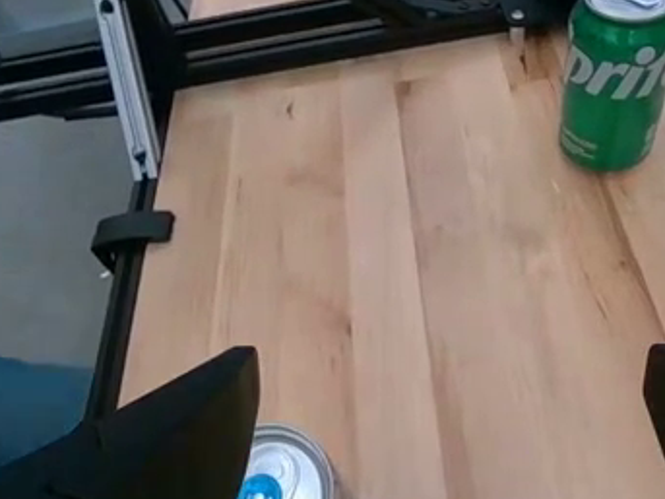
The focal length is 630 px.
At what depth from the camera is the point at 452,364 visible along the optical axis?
367 mm

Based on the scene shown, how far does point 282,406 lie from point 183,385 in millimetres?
296

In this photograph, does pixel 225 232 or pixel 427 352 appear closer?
pixel 427 352

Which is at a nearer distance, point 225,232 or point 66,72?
point 225,232

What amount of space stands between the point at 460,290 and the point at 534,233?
0.07 meters

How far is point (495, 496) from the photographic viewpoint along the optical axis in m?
0.32

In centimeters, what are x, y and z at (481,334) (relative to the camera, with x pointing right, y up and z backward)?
(9.1, -5.2, -37.4)

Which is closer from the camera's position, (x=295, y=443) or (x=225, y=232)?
(x=295, y=443)

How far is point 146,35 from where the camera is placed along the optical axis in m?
0.55

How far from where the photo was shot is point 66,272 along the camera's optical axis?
5.524 ft

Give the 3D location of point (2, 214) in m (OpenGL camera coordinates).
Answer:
(-0.921, 0.097, -1.874)

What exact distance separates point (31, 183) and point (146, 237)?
1637 millimetres

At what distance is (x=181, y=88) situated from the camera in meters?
0.59

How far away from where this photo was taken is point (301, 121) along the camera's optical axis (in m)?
0.53

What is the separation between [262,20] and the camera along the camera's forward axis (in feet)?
1.94

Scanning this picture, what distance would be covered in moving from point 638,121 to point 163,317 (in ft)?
1.10

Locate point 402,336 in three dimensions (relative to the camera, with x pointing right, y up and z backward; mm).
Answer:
(44, -54, -387)

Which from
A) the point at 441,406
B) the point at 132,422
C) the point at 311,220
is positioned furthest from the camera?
the point at 311,220

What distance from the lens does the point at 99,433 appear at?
0.08 metres

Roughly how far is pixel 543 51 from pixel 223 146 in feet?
0.91

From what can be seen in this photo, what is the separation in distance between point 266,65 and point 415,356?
1.048 ft

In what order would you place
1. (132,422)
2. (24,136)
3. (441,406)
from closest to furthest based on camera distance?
(132,422), (441,406), (24,136)

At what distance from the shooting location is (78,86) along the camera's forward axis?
1.955 ft
